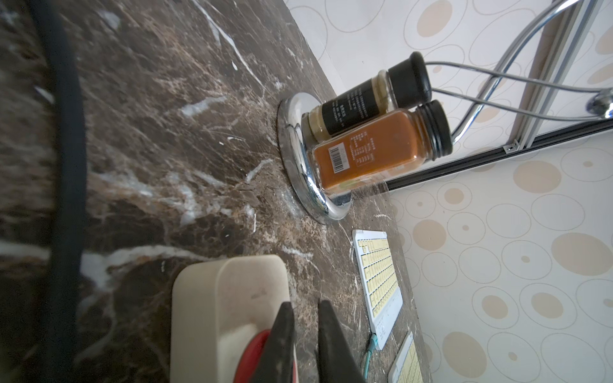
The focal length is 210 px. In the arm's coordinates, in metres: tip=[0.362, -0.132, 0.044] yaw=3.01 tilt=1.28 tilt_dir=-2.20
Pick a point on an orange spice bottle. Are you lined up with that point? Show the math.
Orange spice bottle: at (388, 146)
Where the gripper would land if it went straight down: (235, 314)
Gap right in the picture ~ 0.052 m
Gap up in the picture ~ 0.108 m
Picture right, in the arm's axes = (cos(yaw), sin(yaw)) = (cos(3.01), sin(3.01)) = (-0.991, 0.131)
Picture up, in the arm's axes = (-sin(yaw), cos(yaw)) = (-0.131, -0.991)
Move = gap right * picture right + gap up * picture up = 0.052 * (-0.991, 0.131) + 0.108 * (-0.131, -0.991) = (-0.066, -0.100) m
Target = tip + move = (0.362, -0.132) + (-0.066, -0.100) = (0.296, -0.232) m
Distance to move = sqrt((-0.066)**2 + (-0.100)**2) = 0.120 m
Lined up (within 0.02 m)? 0.120 >= 0.02, so no
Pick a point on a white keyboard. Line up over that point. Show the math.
White keyboard: at (377, 272)
Where the gripper would land if it went straight down: (235, 314)
Gap right in the picture ~ 0.303 m
Gap up in the picture ~ 0.069 m
Picture right, in the arm's axes = (cos(yaw), sin(yaw)) = (cos(3.01), sin(3.01)) = (-0.991, 0.131)
Picture up, in the arm's axes = (-sin(yaw), cos(yaw)) = (-0.131, -0.991)
Move = gap right * picture right + gap up * picture up = 0.303 * (-0.991, 0.131) + 0.069 * (-0.131, -0.991) = (-0.309, -0.029) m
Target = tip + move = (0.362, -0.132) + (-0.309, -0.029) = (0.053, -0.161) m
Distance to move = sqrt((-0.309)**2 + (-0.029)**2) = 0.310 m
Lined up before moving (within 0.02 m)? 0.310 >= 0.02, so no
